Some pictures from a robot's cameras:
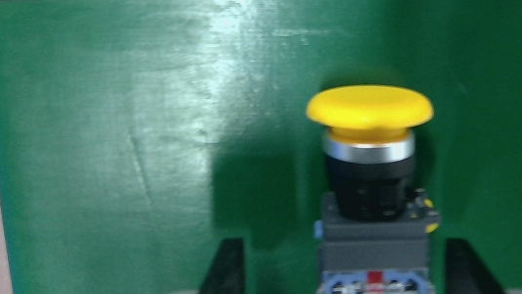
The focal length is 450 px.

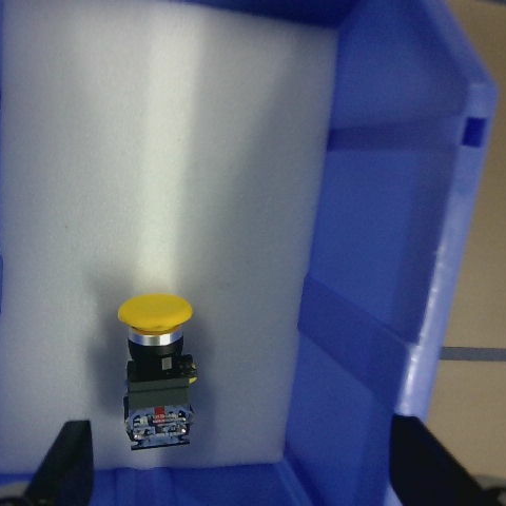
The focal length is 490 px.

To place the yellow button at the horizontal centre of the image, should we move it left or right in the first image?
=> Left
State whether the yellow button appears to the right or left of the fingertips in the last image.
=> Left
